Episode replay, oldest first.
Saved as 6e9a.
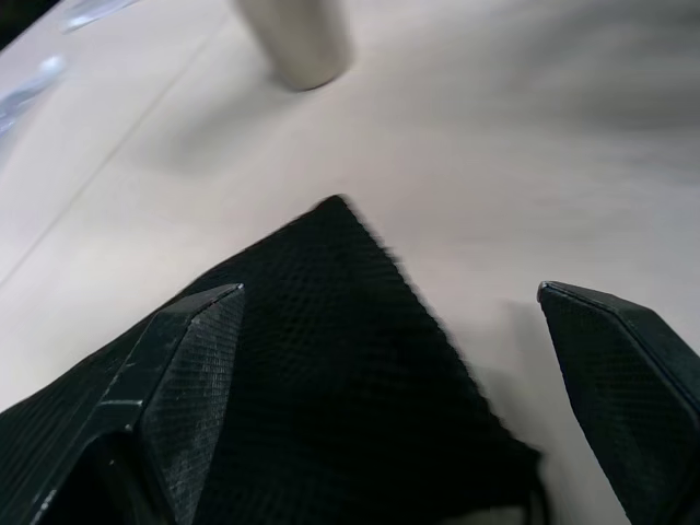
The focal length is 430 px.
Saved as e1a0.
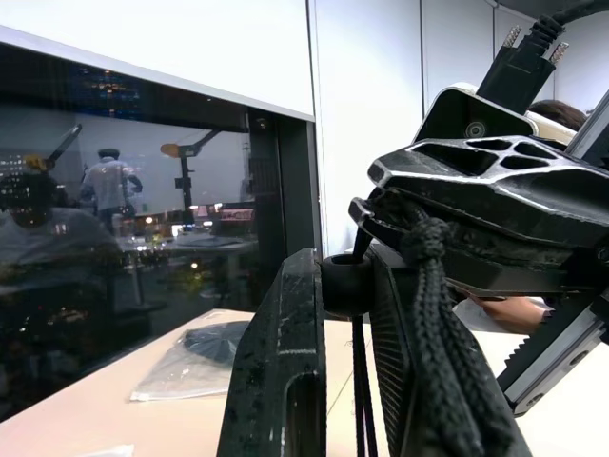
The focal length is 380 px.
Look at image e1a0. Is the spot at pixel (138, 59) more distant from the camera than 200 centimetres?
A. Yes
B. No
B.
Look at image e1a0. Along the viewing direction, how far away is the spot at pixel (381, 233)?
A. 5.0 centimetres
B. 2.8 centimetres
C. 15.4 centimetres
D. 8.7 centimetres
D.
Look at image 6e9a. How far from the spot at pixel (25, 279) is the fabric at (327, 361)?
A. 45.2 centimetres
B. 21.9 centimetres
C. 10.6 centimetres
B.
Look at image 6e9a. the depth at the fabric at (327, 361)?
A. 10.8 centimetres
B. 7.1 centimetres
A.
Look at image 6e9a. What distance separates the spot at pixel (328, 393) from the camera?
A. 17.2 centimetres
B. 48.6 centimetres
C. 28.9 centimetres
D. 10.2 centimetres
D.
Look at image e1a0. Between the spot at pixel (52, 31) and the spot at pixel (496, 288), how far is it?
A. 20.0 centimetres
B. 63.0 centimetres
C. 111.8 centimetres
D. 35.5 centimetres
C.
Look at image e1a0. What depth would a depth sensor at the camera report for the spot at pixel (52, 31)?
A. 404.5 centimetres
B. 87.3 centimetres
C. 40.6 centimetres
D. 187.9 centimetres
B.
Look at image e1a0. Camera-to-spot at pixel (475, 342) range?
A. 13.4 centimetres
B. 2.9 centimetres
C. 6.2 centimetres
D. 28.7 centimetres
C.
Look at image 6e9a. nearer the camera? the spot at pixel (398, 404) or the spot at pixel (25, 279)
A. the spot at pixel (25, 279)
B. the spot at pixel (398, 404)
B.
